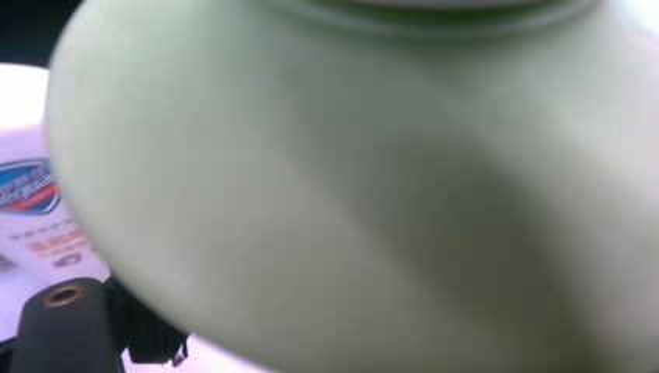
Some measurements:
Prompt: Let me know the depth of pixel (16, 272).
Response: roughly 224 mm

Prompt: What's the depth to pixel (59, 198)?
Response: roughly 181 mm

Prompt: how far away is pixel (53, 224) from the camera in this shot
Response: roughly 191 mm

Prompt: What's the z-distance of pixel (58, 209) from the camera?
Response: roughly 185 mm

